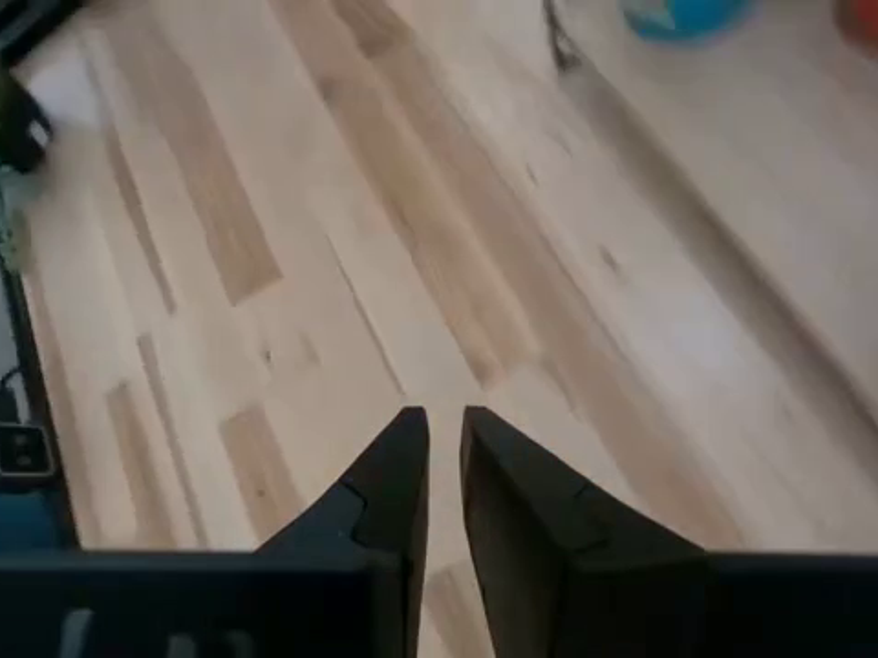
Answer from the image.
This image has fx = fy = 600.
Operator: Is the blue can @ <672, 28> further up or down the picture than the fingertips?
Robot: up
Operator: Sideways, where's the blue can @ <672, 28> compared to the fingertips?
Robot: 0.137 metres right
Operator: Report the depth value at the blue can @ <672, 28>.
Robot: 0.314 metres
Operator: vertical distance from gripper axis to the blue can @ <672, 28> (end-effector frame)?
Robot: 0.097 metres up
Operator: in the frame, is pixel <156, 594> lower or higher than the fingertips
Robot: lower
